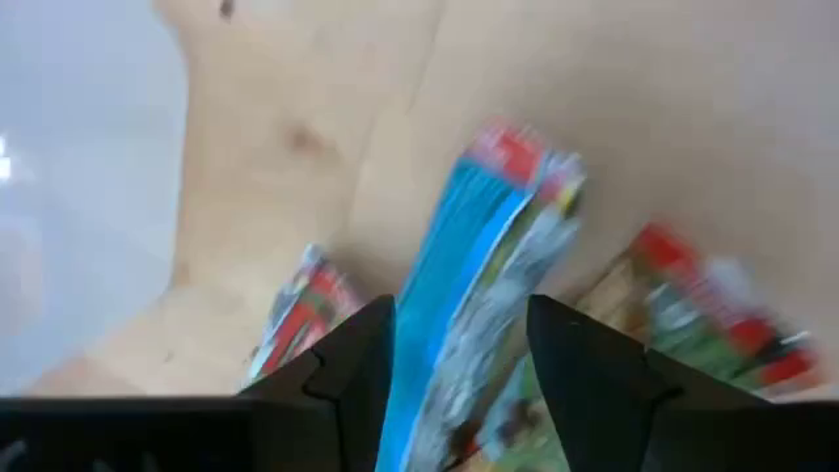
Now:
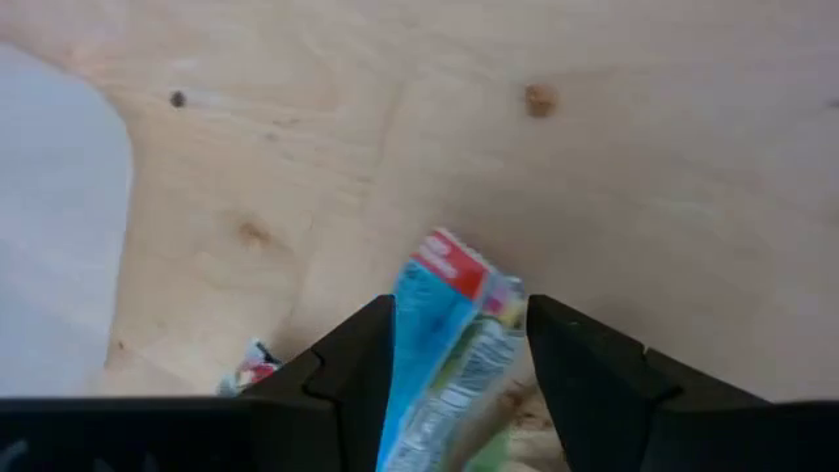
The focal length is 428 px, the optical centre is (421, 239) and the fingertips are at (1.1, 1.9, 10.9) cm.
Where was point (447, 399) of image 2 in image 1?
[496, 295]
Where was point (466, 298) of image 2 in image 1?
[519, 185]
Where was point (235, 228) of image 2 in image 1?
[289, 139]
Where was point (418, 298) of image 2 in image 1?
[471, 187]
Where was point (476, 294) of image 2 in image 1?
[531, 179]
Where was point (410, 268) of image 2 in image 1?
[463, 161]
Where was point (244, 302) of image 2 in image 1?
[300, 211]
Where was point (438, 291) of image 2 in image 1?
[490, 181]
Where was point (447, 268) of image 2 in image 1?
[501, 156]
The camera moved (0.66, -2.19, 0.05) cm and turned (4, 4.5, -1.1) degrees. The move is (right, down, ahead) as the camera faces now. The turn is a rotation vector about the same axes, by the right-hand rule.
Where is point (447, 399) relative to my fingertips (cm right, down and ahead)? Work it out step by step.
Same point in image 1: (496, 295)
Lens distortion: small
Without the rotation = (496, 295) rotated by (-4, -4.5, 1.1) degrees = (461, 326)
Shift in y = 326 − 399 = -73 px
Pixels from centre = 326 − 239 = 87 px
Depth = (focal length × move down − pixels from centre × move ahead) ÷ shift = (428 × (-2.19) − 87 × 0.05) ÷ (-73) = (-937.32 − 4.35) ÷ (-73) = -941.67 ÷ (-73) = 12.9 cm
Right of the camera = (x − centre x) × depth ÷ focal length = (447 − 421) × 12.9 ÷ 428 = 0.8 cm
Down from the camera = (y − centre y) × depth ÷ focal length = (399 − 239) × 12.9 ÷ 428 = 4.8 cm
Offset = (right, down, depth) − fingertips = (0.8, 4.8, 12.9) − (1.1, 1.9, 10.9) = (-0.3, 2.9, 2.0) cm
Would the fingertips close on that exact spot? no
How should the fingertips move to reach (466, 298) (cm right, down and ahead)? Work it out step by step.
Same point in image 1: (519, 185)
Lens distortion: small
Without the rotation = (519, 185) rotated by (-4, -4.5, 1.1) degrees = (484, 217)
Shift in y = 217 − 298 = -81 px
Pixels from centre = 217 − 239 = -22 px
Depth = (focal length × move down − pixels from centre × move ahead) ÷ shift = (428 × (-2.19) − (-22) × 0.05) ÷ (-81) = (-937.32 − (-1.1)) ÷ (-81) = -936.22 ÷ (-81) = 11.6 cm
Right of the camera = (x − centre x) × depth ÷ focal length = (466 − 421) × 11.6 ÷ 428 = 1.2 cm
Down from the camera = (y − centre y) × depth ÷ focal length = (298 − 239) × 11.6 ÷ 428 = 1.6 cm
Offset = (right, down, depth) − fingertips = (1.2, 1.6, 11.6) − (1.1, 1.9, 10.9) = (0.1, -0.3, 0.7) cm
Would the fingertips close on that exact spot? maybe
